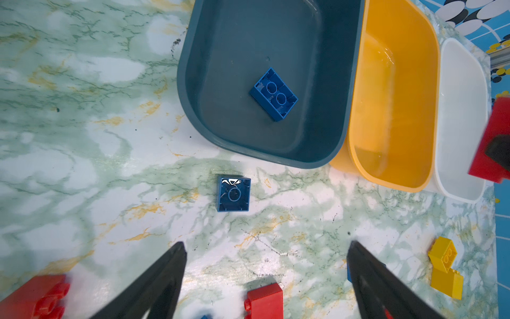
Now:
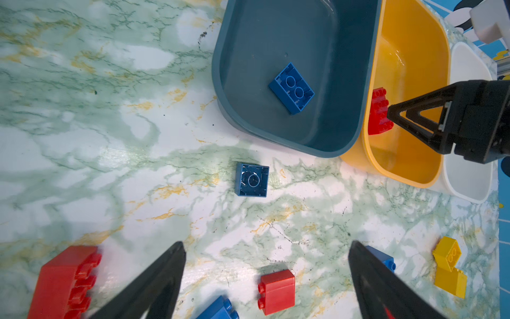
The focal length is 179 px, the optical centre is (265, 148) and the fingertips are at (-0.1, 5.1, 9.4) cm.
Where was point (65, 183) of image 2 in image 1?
[26, 209]
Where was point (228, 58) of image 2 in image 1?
[203, 66]
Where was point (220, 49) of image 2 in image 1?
[185, 60]
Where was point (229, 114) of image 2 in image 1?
[200, 132]
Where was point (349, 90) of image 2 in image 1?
[334, 95]
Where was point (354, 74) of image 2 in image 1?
[338, 77]
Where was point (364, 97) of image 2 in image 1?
[348, 103]
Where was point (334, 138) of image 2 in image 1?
[319, 145]
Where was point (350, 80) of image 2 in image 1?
[334, 84]
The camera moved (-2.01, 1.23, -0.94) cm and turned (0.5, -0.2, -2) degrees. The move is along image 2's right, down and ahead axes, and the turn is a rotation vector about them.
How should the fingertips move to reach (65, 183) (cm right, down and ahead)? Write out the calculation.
Match in image 1: (26, 209)
Lens distortion: small
With the camera's turn undone = (26, 209) rotated by (-0.5, 0.2, 2) degrees = (25, 202)
Disparity in x = 25 - 65 = -40 px
Pixels from centre = 25 - 265 = -240 px
Depth = (focal length × move right - pixels from centre × move ahead) / disparity = (179 × (-2.01) - (-240) × (-0.94)) / (-40) = (-359.79 - 225.6) / (-40) = -585.39 / (-40) = 14.6 cm
Right of the camera = (x - centre x) × depth / focal length = (65 - 265) × 14.6 / 179 = -16.3 cm
Down from the camera = (y - centre y) × depth / focal length = (183 - 148) × 14.6 / 179 = 2.9 cm
Offset = (right, down, depth) - fingertips = (-16.3, 2.9, 14.6) - (-0.1, 5.1, 9.4) = (-16.2, -2.2, 5.2) cm
Between the fingers? no
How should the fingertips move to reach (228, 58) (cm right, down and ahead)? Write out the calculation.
Match in image 1: (203, 66)
Lens distortion: small
With the camera's turn undone = (203, 66) rotated by (-0.5, 0.2, 2) degrees = (207, 66)
Disparity in x = 207 - 228 = -21 px
Pixels from centre = 207 - 265 = -58 px
Depth = (focal length × move right - pixels from centre × move ahead) / disparity = (179 × (-2.01) - (-58) × (-0.94)) / (-21) = (-359.79 - 54.52) / (-21) = -414.31 / (-21) = 19.7 cm
Right of the camera ≈ -4.2 cm
Down from the camera ≈ -9.2 cm
Offset = (right, down, depth) - fingertips = (-4.2, -9.2, 19.7) - (-0.1, 5.1, 9.4) = (-4.1, -14.3, 10.3) cm
Between the fingers? no
